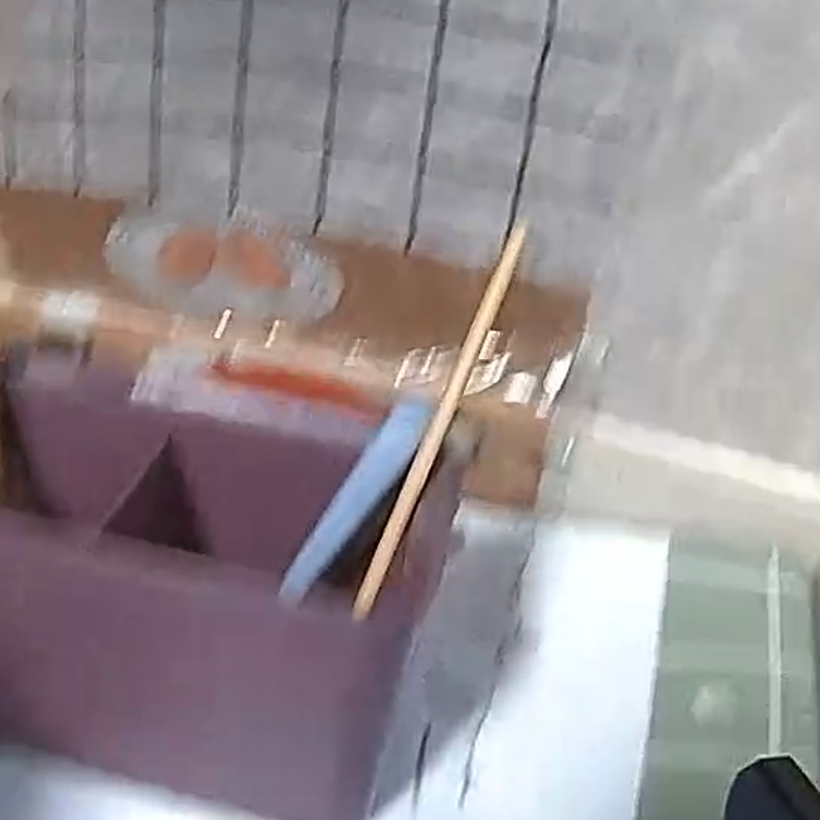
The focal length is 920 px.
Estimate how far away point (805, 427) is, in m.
0.37
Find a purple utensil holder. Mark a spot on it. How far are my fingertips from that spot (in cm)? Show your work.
Where the fingertips would meet: pixel (364, 755), depth ~ 12.9 cm
Purple utensil holder: pixel (105, 623), depth ~ 24.7 cm
Ahead = object depth - fingertip depth = 24.7 - 12.9 = 11.8 cm
Right of the fingertips ~ -7.1 cm
Down from the fingertips ~ -0.3 cm
Distance = sqrt(ahead**2 + right**2 + down**2) = sqrt(11.8**2 + (-7.1)**2 + (-0.3)**2) = 13.8 cm
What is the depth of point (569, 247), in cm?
36.2
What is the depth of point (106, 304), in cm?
44.2
